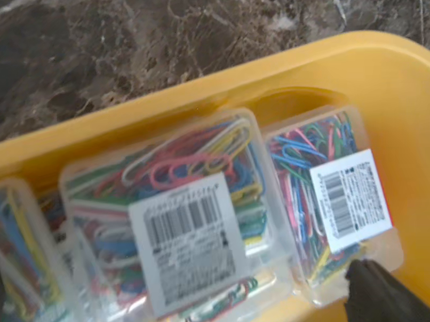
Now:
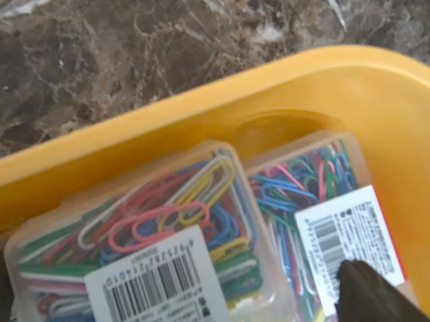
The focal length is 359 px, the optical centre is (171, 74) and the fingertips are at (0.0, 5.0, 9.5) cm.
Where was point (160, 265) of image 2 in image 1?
[191, 202]
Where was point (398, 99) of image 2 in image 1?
[398, 79]
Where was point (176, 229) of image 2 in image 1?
[204, 174]
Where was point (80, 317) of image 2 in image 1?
[120, 240]
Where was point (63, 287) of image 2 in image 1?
[106, 215]
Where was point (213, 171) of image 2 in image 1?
[235, 130]
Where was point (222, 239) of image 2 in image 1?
[240, 185]
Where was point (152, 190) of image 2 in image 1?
[185, 141]
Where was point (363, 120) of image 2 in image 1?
[364, 95]
